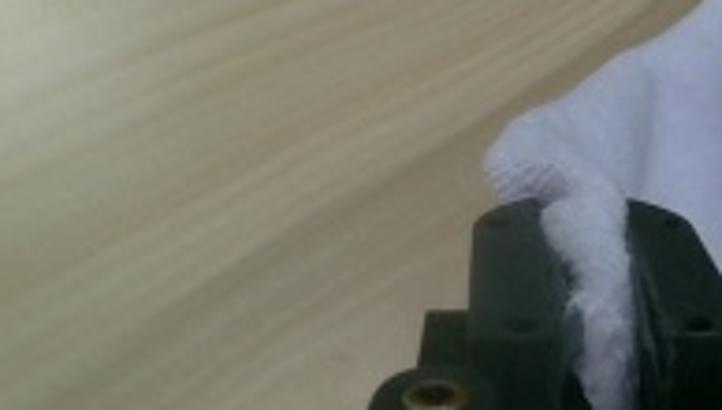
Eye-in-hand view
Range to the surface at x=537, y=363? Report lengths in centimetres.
Approx. 7.7 cm.
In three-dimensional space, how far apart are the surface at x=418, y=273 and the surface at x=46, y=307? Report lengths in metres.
Approx. 0.088 m.
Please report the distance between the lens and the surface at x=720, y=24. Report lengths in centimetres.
Approx. 21.2 cm.
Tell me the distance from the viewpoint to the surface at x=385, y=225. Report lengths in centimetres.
Approx. 22.4 cm.
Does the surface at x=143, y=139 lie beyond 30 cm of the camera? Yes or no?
No.
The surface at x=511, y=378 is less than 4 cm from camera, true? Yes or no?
No.
